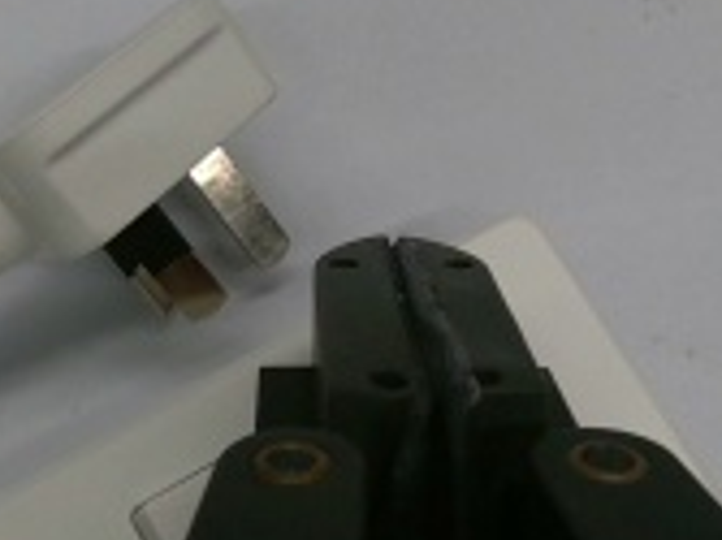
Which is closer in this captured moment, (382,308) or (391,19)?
(382,308)

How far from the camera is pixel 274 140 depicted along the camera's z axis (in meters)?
0.147

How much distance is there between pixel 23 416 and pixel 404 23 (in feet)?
0.284

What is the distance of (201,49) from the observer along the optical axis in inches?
4.44

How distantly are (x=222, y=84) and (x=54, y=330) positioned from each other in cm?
4.6

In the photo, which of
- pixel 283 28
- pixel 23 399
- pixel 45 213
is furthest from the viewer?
pixel 283 28

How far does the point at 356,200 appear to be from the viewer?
0.147 metres

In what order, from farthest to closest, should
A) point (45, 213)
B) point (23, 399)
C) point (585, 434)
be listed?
point (23, 399) → point (45, 213) → point (585, 434)

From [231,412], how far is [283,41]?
6.9 centimetres

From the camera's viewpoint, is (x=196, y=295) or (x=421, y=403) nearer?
(x=421, y=403)

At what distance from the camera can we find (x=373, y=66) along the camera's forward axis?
0.506ft

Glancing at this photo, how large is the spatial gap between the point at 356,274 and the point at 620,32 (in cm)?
9.1

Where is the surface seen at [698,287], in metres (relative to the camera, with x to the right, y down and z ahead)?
(0.054, 0.003, 0.154)

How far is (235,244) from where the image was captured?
141 millimetres

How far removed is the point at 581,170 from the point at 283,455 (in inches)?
3.82

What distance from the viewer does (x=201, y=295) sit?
0.121 meters

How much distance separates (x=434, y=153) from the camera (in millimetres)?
152

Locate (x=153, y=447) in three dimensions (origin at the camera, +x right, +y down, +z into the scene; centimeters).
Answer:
(-2.4, 2.0, 10.6)

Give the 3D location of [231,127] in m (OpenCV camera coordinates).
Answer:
(-0.016, -0.017, 0.115)

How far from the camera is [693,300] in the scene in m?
0.153

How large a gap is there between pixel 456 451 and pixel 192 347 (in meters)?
0.066

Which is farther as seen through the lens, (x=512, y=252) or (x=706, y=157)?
(x=706, y=157)

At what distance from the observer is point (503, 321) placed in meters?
0.089
